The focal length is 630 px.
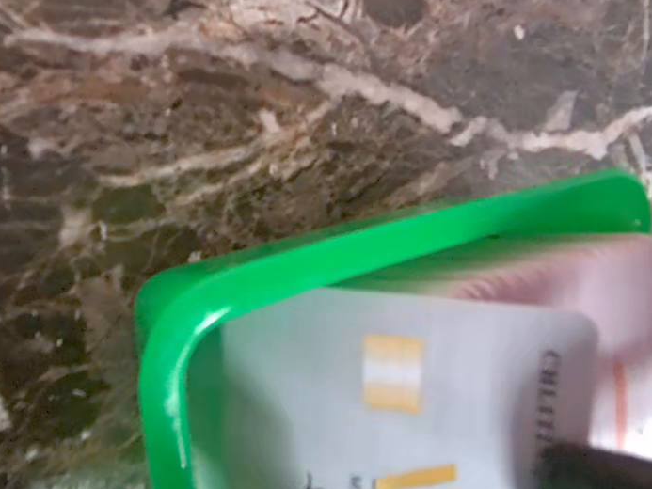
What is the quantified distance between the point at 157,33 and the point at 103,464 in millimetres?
71

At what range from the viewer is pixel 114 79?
0.103 m

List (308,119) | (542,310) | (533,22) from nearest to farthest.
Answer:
(542,310) → (308,119) → (533,22)

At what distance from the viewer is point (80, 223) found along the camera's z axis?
104mm

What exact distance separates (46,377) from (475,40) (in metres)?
0.110

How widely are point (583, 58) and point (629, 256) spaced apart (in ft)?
0.236

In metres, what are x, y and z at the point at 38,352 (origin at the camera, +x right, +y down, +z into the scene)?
(-0.048, 0.016, 0.104)

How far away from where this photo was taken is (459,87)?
0.470 feet

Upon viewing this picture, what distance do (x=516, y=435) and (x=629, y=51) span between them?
4.65 inches

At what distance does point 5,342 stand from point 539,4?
13.5cm

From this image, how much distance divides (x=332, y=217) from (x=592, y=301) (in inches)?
1.96

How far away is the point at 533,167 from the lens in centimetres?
16.0

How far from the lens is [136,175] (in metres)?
0.108

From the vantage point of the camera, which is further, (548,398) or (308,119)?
(308,119)

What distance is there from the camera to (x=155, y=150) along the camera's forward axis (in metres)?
0.109

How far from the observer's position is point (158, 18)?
104 mm

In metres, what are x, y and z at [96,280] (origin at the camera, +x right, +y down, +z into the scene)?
(-0.039, 0.005, 0.107)

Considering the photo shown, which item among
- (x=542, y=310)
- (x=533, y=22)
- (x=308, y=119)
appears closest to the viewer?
(x=542, y=310)

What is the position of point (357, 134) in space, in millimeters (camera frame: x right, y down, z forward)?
(6, -22, 130)

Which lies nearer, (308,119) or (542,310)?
(542,310)

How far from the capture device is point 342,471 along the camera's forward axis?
10.3cm

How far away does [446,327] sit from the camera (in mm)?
96
